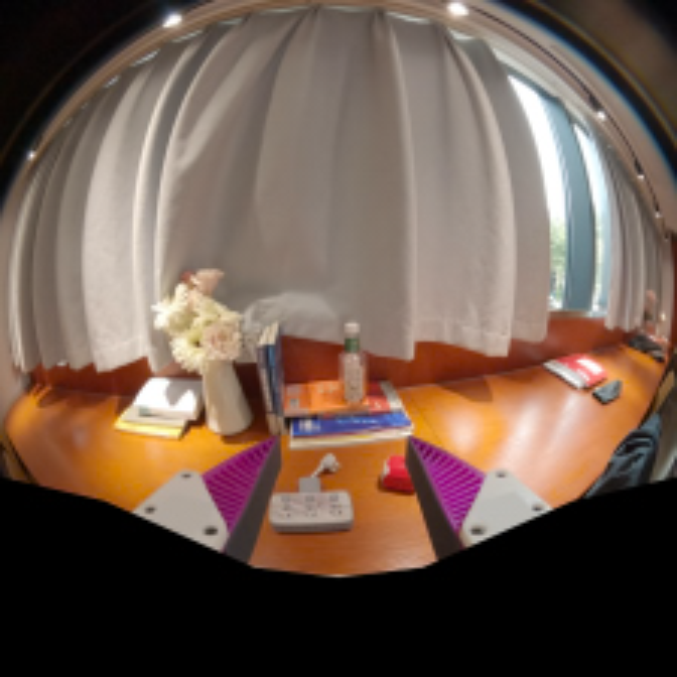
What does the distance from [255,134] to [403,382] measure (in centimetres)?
83.9

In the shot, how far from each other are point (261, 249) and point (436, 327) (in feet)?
1.74

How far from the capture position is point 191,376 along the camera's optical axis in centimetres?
72.4

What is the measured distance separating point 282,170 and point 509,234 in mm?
581

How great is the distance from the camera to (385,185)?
0.53 m

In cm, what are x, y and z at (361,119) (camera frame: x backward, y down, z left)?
(-50.8, -57.0, -5.8)

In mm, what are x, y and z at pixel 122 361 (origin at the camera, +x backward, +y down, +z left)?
(-585, 70, 648)

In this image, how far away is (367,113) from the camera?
1.605ft

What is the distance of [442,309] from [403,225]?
0.966 feet

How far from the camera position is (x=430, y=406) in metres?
0.70

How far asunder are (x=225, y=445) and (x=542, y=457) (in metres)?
0.77

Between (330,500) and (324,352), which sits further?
(324,352)

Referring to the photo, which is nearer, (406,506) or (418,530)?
(418,530)

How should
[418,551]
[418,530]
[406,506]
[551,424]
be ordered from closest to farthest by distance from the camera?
[418,551] < [418,530] < [406,506] < [551,424]

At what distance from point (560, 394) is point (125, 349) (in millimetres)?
1409

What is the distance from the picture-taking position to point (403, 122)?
0.43 m

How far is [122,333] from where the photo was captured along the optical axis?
1.898 feet

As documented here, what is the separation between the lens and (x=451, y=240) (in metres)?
0.64

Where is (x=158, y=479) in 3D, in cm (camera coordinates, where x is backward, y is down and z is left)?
(-41.8, 31.7, 40.4)

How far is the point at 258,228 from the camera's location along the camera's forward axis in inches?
23.76

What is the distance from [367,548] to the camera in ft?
1.04

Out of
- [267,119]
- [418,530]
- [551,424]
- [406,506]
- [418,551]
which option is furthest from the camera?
[551,424]

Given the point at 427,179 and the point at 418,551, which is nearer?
the point at 418,551
